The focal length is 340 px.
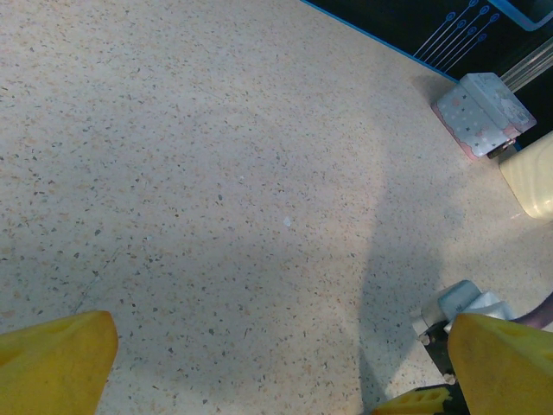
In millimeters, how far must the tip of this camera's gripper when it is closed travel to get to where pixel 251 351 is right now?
148

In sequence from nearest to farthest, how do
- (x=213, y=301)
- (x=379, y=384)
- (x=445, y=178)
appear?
1. (x=213, y=301)
2. (x=379, y=384)
3. (x=445, y=178)

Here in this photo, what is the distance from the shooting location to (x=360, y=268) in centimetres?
31.5

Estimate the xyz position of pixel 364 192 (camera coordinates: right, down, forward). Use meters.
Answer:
(0.098, -0.016, 0.376)

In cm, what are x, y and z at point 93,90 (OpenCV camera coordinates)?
(-14.5, -9.2, 26.4)

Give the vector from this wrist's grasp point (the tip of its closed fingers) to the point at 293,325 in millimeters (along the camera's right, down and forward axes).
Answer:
(11, 54, 158)

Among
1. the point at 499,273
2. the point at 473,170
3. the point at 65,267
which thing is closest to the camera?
the point at 65,267

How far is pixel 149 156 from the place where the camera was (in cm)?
26.0

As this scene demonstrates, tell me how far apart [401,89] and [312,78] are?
0.705ft

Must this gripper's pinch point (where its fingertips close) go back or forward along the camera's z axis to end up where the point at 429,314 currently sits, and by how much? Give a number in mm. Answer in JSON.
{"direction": "forward", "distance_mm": 73}

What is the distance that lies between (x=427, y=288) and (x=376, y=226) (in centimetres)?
8.3

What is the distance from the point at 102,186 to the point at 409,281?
292mm

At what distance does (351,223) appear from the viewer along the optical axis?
0.339 m

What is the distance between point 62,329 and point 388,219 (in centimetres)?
34.5

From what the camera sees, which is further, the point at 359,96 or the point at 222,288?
the point at 359,96

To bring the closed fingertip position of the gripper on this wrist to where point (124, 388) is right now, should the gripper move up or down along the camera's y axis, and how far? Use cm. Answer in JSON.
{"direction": "down", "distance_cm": 6.4}

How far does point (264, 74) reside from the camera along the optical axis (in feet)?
1.283

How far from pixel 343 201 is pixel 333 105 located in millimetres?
152

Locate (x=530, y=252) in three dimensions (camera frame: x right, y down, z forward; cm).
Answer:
(39.5, 7.0, 51.8)

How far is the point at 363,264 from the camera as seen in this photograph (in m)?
0.320

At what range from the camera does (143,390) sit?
0.185 m

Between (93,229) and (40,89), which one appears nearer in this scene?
(93,229)

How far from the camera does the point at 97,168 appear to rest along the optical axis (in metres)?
0.234

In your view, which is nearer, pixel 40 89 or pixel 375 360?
pixel 40 89

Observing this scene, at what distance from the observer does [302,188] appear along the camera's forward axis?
33.0 centimetres

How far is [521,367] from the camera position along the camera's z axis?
0.066m

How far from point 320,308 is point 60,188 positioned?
0.206 m
